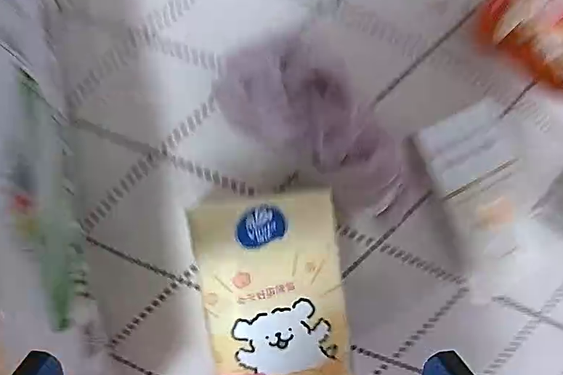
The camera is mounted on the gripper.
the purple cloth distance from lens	20.9 cm
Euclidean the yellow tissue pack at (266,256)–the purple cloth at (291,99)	7.9 cm
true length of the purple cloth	11.0 cm
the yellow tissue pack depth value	18.4 cm
